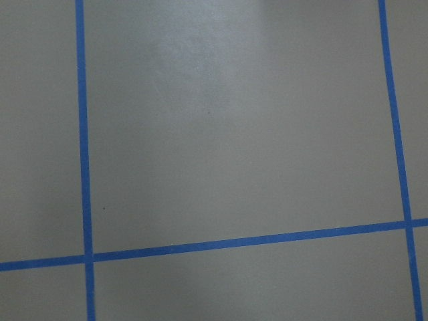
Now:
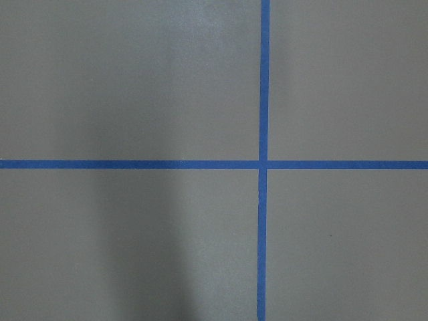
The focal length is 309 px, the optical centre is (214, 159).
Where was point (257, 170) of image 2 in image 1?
[404, 230]
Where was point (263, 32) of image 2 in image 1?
[393, 108]
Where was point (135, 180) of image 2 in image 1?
[298, 251]
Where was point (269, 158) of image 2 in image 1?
[413, 217]
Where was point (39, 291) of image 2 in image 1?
out of view
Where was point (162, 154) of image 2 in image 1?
[319, 224]
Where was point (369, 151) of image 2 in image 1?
out of view
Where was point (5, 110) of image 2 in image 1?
[173, 197]
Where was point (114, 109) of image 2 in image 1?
[272, 187]
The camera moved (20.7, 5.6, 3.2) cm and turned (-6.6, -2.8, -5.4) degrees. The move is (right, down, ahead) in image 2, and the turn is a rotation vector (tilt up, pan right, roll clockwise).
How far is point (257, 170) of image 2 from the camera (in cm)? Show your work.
Same point in image 1: (404, 230)
Lens distortion: small
With the camera's turn undone = (404, 230) rotated by (6.6, 2.8, 5.4) degrees = (415, 213)
Shift in x = 415 - 257 = 158 px
Pixels from centre = 415 - 214 = 201 px
Depth = (focal length * move right - pixels from centre * move ahead) / shift = (309 * 20.7 - 201 * 3.2) / 158 = (6396.3 - 643.2) / 158 = 5753.1 / 158 = 36.4 cm
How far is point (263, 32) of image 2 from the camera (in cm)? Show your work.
Same point in image 1: (393, 108)
Lens distortion: small
With the camera's turn undone = (393, 108) rotated by (6.6, 2.8, 5.4) degrees = (424, 87)
Shift in x = 424 - 263 = 161 px
Pixels from centre = 424 - 214 = 210 px
Depth = (focal length * move right - pixels from centre * move ahead) / shift = (309 * 20.7 - 210 * 3.2) / 161 = (6396.3 - 672) / 161 = 5724.3 / 161 = 35.6 cm
